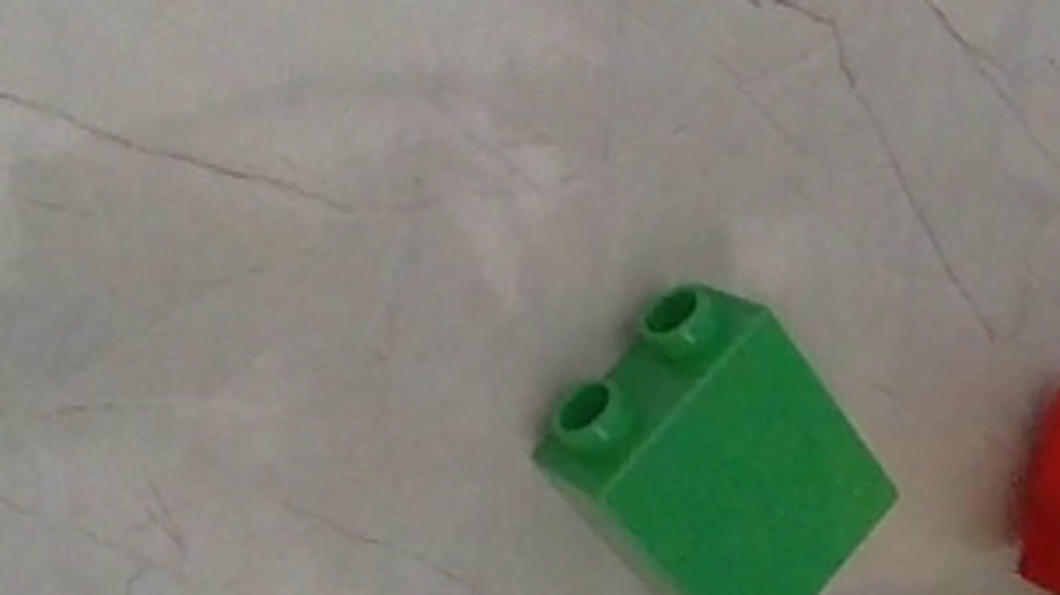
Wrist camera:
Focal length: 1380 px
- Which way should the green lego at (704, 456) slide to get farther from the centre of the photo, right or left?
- Right.
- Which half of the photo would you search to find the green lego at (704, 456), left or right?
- Right.
